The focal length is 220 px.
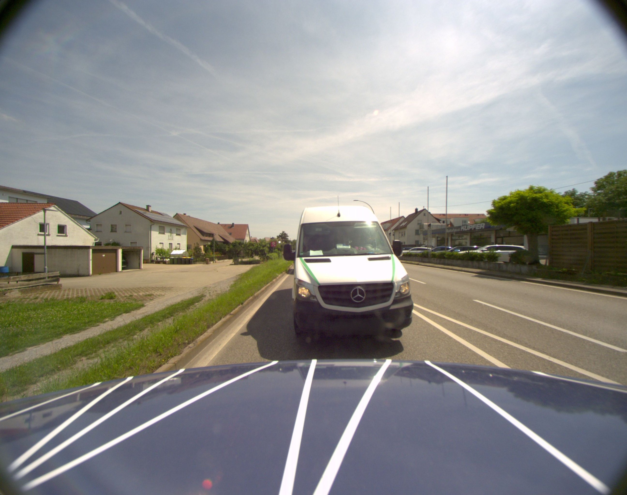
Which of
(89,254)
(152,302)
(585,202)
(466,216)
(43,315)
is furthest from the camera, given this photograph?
(466,216)

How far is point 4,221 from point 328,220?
29162 mm

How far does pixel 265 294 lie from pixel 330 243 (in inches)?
145

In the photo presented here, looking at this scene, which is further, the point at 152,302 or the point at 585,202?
the point at 585,202

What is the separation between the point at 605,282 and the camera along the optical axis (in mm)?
7252

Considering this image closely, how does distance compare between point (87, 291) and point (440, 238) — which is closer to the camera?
point (87, 291)

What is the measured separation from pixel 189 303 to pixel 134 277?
14407mm

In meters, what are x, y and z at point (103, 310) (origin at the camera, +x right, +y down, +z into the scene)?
(-7.07, 2.04, 7.36)

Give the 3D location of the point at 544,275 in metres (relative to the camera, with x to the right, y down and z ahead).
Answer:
(9.52, 1.07, 9.10)

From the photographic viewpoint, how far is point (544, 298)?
6.72 m

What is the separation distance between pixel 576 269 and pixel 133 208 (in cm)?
4733

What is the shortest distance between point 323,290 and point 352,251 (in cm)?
219

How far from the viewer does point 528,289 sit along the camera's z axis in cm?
795

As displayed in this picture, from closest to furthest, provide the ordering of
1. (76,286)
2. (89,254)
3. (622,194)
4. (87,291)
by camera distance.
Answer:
(87,291)
(76,286)
(89,254)
(622,194)

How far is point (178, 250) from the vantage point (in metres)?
36.7

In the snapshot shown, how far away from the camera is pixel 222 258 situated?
4013cm

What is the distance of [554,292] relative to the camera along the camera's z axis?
24.0 ft

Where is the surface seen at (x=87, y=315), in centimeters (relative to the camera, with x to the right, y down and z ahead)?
(-706, 202, 684)

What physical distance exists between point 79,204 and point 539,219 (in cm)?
5940

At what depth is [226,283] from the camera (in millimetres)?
14111

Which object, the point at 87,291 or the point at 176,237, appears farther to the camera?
the point at 176,237

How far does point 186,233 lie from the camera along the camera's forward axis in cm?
4403

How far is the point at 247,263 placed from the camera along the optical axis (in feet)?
105
